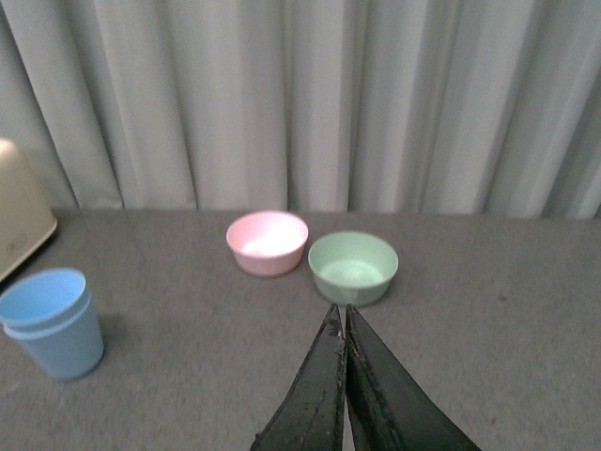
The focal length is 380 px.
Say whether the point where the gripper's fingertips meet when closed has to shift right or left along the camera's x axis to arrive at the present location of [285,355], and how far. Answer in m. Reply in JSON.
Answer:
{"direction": "left", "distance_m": 0.026}

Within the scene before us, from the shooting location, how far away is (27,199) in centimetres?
55.5

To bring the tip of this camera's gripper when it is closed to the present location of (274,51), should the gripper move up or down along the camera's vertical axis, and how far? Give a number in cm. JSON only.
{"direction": "up", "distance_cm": 29.0}

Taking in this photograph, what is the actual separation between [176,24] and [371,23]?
290mm

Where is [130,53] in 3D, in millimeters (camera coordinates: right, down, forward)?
(-243, -254, 531)

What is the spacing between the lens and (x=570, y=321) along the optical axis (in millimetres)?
462

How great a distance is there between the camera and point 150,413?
1.179 feet

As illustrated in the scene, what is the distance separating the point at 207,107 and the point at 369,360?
594mm

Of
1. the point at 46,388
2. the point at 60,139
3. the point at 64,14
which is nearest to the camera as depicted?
the point at 46,388

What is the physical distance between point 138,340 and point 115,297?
3.75 inches

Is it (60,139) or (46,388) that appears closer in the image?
(46,388)

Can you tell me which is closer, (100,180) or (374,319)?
(374,319)

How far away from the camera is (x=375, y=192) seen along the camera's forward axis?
707mm

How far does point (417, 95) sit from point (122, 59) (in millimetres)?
446

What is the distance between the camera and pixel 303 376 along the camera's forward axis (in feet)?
0.237

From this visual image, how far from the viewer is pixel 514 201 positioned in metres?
0.702

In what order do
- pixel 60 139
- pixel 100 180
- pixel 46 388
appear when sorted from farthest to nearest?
pixel 100 180 > pixel 60 139 > pixel 46 388

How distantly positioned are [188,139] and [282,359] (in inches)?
16.39

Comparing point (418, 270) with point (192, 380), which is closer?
point (192, 380)

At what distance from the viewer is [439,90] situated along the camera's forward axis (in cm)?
62.2

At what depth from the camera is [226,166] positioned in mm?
658

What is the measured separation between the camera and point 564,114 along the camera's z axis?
1.925 feet

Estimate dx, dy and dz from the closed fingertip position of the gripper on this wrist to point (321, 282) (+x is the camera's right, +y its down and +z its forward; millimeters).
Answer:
(18, 43, 372)

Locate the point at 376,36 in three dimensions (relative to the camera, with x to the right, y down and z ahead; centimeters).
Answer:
(11.5, -29.6, 56.8)

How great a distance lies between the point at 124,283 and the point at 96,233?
6.47 inches

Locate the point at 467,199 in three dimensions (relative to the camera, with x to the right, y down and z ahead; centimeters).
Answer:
(30.8, -5.6, 69.0)

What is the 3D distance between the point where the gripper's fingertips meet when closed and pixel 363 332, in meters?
0.016
